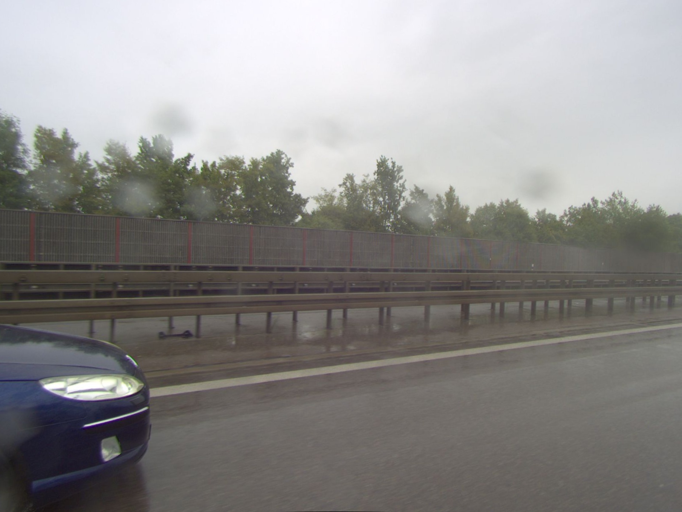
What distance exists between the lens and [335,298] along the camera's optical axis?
860cm

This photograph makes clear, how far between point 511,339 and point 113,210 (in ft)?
78.8

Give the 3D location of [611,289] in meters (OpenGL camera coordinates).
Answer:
(8.58, -1.03, -13.35)

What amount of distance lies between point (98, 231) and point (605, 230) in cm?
6004

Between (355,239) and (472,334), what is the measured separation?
24.5 m

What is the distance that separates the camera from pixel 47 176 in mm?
24532

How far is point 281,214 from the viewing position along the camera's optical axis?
32.7 m

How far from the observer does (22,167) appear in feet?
75.7

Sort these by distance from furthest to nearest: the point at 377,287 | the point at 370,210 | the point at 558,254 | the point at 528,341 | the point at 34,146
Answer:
the point at 558,254
the point at 370,210
the point at 34,146
the point at 377,287
the point at 528,341

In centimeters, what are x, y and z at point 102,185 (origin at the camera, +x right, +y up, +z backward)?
(-1523, 431, -2676)

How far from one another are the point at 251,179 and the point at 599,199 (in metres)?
59.0

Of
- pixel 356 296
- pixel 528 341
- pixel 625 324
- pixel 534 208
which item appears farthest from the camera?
pixel 534 208

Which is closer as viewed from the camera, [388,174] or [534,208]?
[388,174]

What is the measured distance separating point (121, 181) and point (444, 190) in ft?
101

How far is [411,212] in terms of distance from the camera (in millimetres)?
39808

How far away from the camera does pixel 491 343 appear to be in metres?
7.41

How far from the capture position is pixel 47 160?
24885 millimetres

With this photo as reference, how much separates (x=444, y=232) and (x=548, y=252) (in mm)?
13410

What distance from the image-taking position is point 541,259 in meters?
45.4

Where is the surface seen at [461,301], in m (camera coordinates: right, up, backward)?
(3.13, -1.12, -10.90)

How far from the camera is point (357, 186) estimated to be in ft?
122

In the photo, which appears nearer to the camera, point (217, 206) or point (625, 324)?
point (625, 324)

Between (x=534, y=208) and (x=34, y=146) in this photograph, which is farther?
(x=534, y=208)
